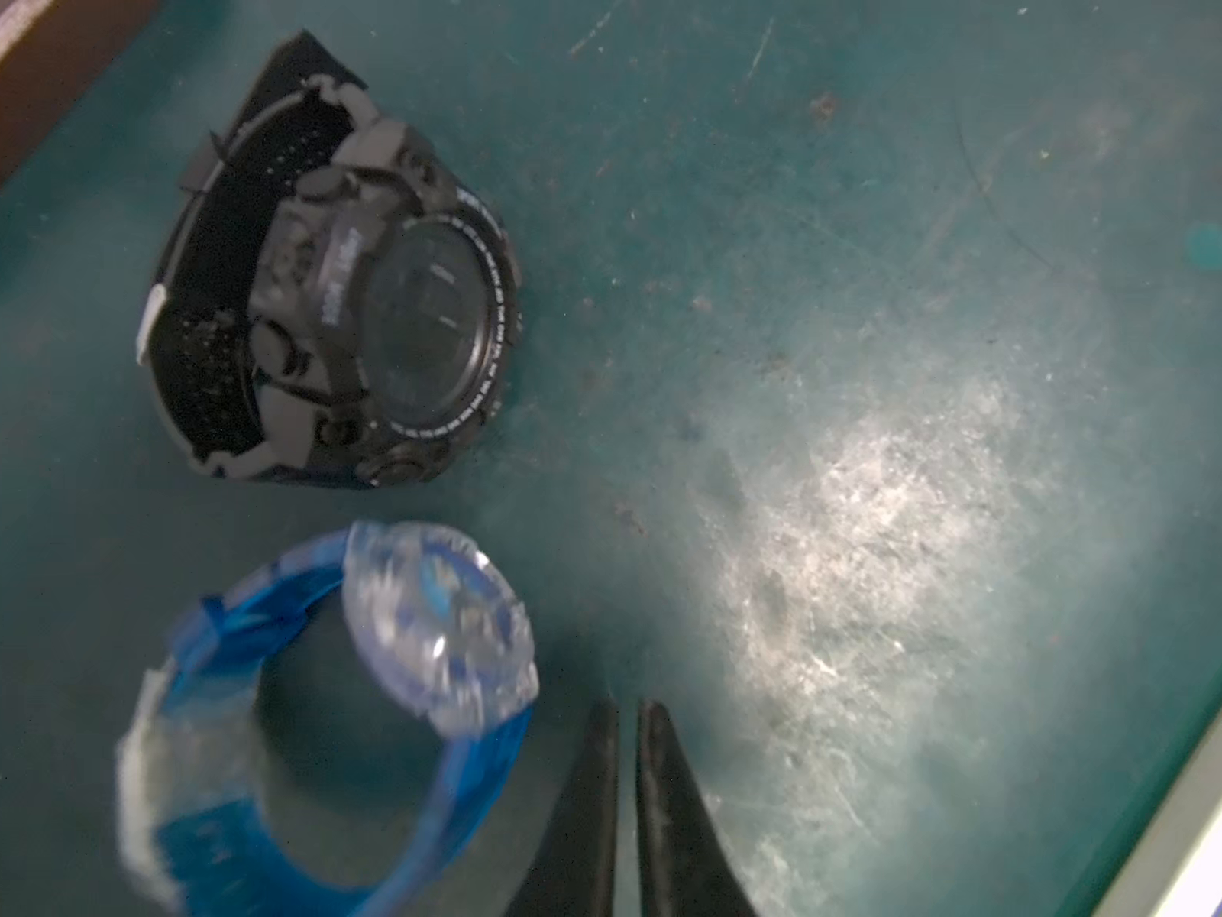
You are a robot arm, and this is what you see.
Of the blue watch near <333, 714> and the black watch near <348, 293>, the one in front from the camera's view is the black watch.
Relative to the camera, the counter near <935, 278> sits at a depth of 11.8 cm.
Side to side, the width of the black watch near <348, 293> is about 7.4 cm.
